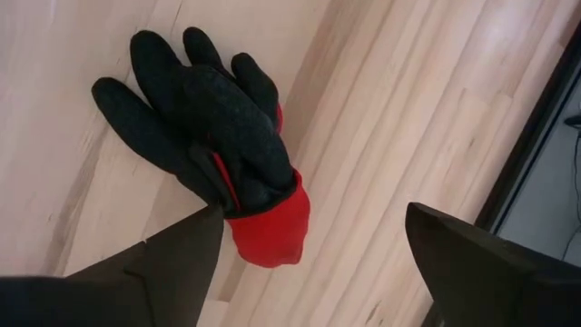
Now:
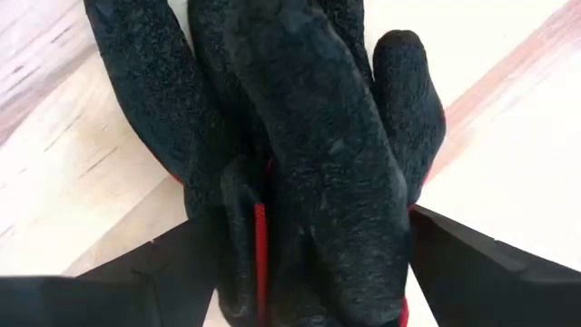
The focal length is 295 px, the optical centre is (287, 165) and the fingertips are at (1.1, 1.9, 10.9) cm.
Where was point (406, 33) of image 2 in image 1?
[241, 54]
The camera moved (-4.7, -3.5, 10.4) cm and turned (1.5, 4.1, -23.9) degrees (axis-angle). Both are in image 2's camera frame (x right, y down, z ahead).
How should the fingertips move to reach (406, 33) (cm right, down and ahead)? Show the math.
Match in image 1: (241, 54)
Lens distortion: small
With the camera's turn undone = (241, 54) rotated by (-1.5, -4.1, 23.9) degrees = (268, 48)
Parallax in x = 268 − 406 = -138 px
Pixels from centre = 268 − 287 = -19 px
Depth = (focal length × move right − pixels from centre × move ahead) / parallax = (295 × (-4.7) − (-19) × 10.4) / (-138) = (-1386.5 − (-197.6)) / (-138) = -1188.9 / (-138) = 8.6 cm
Right of the camera = (x − centre x) × depth / focal length = (406 − 287) × 8.6 / 295 = 3.5 cm
Down from the camera = (y − centre y) × depth / focal length = (33 − 165) × 8.6 / 295 = -3.8 cm
From the fingertips = (right, down, depth) − fingertips = (3.5, -3.8, 8.6) − (1.1, 1.9, 10.9) = (2.4, -5.7, -2.3) cm
Between the fingers? no
